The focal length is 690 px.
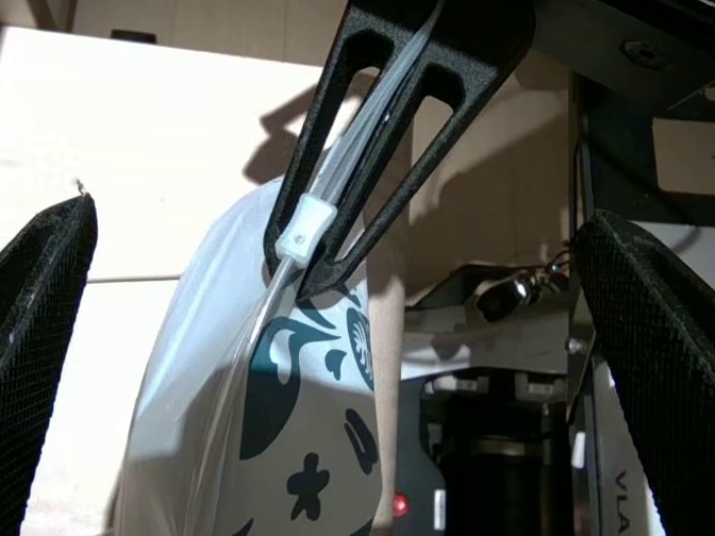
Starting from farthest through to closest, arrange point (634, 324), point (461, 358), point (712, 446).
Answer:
point (461, 358) → point (634, 324) → point (712, 446)

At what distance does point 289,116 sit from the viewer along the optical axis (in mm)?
330

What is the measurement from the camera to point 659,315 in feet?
0.337

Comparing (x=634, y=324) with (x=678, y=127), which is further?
(x=678, y=127)

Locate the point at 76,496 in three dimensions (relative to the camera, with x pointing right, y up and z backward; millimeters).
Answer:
(-110, -89, -262)

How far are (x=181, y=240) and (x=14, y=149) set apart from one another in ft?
0.287

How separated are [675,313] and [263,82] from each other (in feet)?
0.873

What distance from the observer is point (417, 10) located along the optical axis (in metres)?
0.160

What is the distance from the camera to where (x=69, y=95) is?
31.0 centimetres

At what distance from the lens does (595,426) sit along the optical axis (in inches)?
16.68

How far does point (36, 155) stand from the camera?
11.76 inches

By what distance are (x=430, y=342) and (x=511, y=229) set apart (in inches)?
15.67

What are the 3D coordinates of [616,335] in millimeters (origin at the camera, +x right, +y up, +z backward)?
(40, -11, -115)

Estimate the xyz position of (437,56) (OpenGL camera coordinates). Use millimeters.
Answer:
(18, 48, -159)

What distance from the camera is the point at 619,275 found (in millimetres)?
114

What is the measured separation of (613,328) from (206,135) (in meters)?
0.242

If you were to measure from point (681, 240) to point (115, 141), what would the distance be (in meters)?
0.338

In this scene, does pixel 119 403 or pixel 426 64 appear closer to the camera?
pixel 426 64

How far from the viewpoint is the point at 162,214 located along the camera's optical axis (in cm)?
30.3

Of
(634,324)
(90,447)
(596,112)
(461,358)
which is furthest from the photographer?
(461,358)

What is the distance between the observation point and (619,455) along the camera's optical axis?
1.307 feet

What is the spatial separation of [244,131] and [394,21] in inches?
6.88

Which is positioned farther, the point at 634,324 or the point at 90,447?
the point at 90,447
